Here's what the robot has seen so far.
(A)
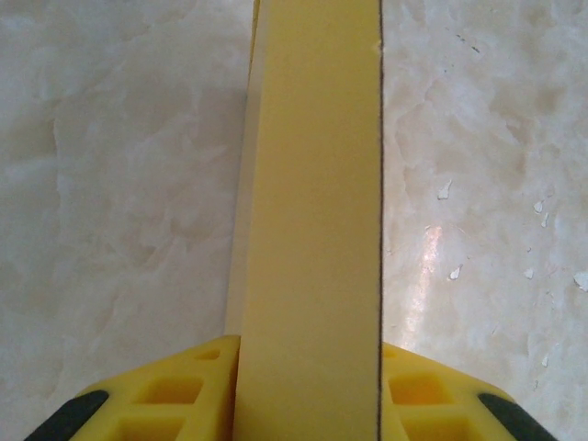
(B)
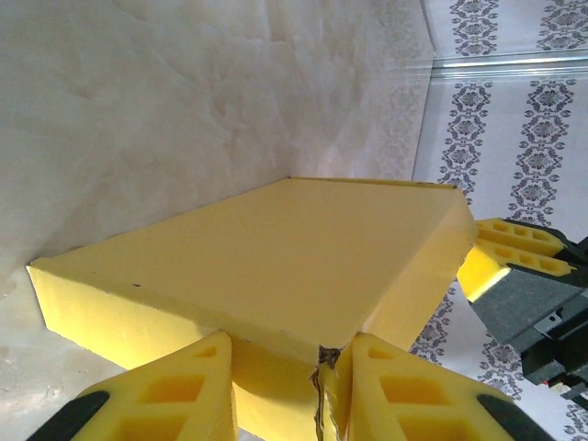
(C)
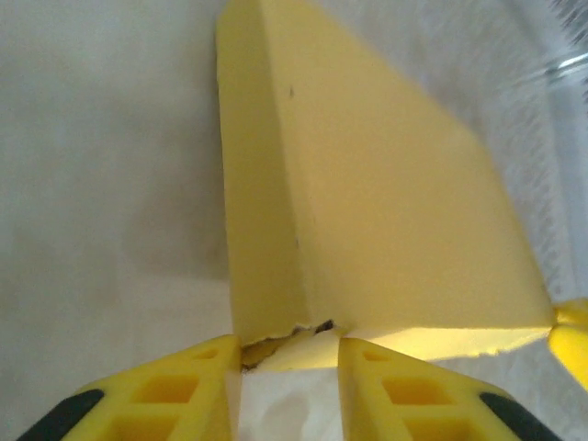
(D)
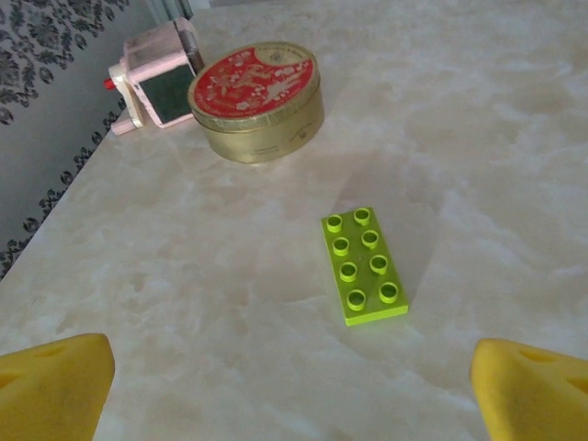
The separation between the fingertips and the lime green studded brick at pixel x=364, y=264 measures 10.4 centimeters.
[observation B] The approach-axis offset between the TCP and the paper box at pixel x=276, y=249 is 5.5 centimeters.
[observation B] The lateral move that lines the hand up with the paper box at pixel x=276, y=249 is 0.6 centimeters left.
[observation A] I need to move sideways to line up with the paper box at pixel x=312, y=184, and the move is 0.4 centimeters right.
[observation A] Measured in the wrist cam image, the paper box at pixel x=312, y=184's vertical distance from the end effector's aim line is 4.8 centimeters up.
